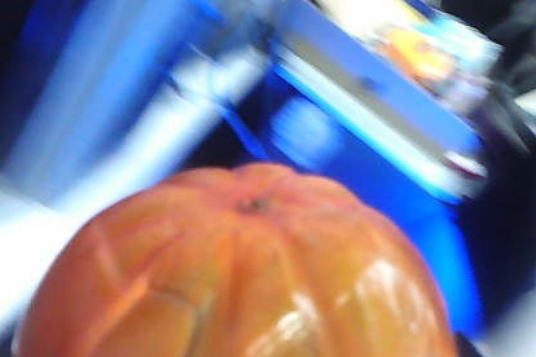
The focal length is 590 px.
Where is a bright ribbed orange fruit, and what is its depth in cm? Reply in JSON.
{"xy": [246, 290], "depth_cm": 7.5}
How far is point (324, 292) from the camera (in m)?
0.076
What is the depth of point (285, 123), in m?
0.781
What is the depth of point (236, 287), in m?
0.075
